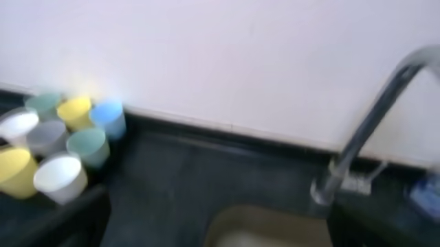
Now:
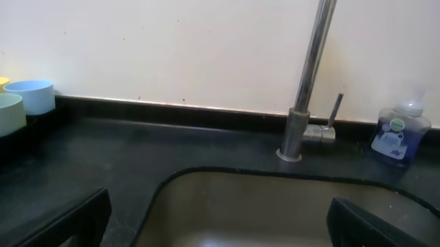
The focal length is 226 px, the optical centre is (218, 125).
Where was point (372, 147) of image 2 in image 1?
[412, 197]
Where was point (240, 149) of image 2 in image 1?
[278, 184]
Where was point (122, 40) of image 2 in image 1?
[179, 76]
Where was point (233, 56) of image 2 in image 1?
[283, 99]
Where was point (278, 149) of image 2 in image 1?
[313, 187]
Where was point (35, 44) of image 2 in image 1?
[106, 72]
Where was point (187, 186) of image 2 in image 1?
[231, 223]
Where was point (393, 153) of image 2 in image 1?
[430, 210]
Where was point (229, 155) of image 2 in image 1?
[268, 190]
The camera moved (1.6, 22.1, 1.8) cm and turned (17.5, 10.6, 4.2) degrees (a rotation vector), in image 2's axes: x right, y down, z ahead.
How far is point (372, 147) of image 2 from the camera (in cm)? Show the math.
Same point in image 1: (412, 197)
Lens distortion: small
With the camera's turn undone = (412, 197) rotated by (-17.5, -10.6, -4.2) degrees = (376, 253)
Disparity in y = 253 − 147 = 106 px
Pixels from centre = 253 − 125 = 128 px
Depth = (focal length × move down − pixels from centre × move ahead) / disparity = (226 × 22.1 − 128 × 1.8) / 106 = (4994.6 − 230.4) / 106 = 4764.2 / 106 = 44.9 cm
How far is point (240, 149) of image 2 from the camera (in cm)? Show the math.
Same point in image 1: (278, 184)
Lens distortion: small
With the camera's turn undone = (278, 184) rotated by (-17.5, -10.6, -4.2) degrees = (247, 259)
Disparity in y = 259 − 149 = 110 px
Pixels from centre = 259 − 125 = 134 px
Depth = (focal length × move down − pixels from centre × move ahead) / disparity = (226 × 22.1 − 134 × 1.8) / 110 = (4994.6 − 241.2) / 110 = 4753.4 / 110 = 43.2 cm
